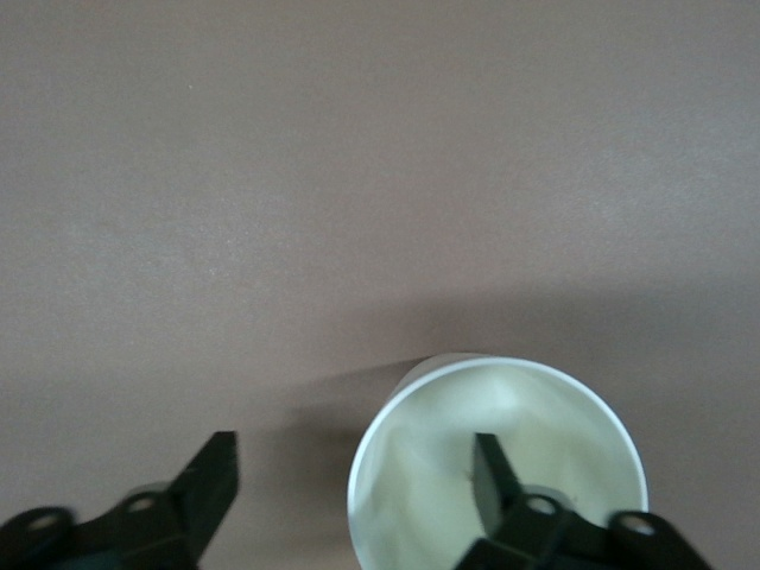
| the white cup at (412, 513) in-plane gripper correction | Right: 0.02 meters and down: 0.02 meters |
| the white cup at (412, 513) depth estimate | 0.17 meters |
